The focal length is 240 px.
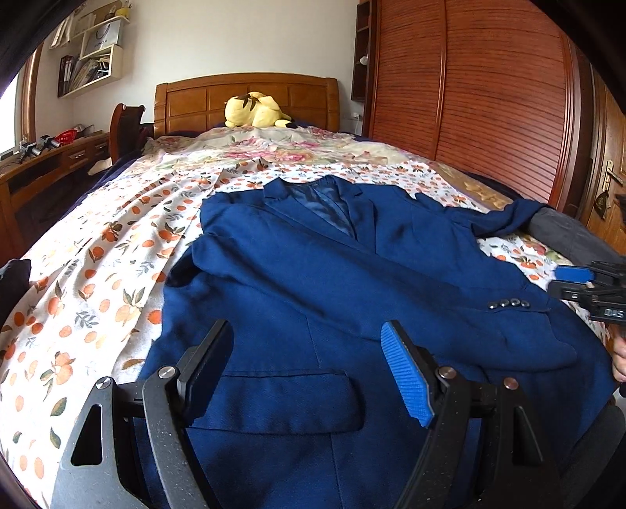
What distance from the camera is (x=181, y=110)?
130.3 cm

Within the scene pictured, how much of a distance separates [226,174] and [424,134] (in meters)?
1.06

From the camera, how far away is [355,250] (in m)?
0.30

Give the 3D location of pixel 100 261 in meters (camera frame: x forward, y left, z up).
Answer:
(0.254, 0.299, 0.002)

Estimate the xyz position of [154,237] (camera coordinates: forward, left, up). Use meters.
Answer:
(0.299, 0.222, 0.038)

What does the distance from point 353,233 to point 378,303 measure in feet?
0.53

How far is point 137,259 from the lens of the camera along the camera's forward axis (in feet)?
0.85

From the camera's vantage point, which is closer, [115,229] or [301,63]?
[115,229]

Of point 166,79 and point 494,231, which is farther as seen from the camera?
point 166,79

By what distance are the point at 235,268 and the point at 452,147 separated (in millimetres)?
1133

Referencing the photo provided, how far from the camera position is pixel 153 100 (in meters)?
1.24

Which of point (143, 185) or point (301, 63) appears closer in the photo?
point (143, 185)

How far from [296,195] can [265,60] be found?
1709 mm

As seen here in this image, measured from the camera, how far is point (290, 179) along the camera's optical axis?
593 mm

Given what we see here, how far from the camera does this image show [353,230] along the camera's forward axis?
359 mm

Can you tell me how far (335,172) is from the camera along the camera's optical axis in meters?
0.67

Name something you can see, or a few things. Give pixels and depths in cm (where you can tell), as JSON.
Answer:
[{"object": "floral bedspread", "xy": [98, 251]}, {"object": "blue jacket", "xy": [313, 274], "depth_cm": 23.5}]

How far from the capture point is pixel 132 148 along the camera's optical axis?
0.99 metres
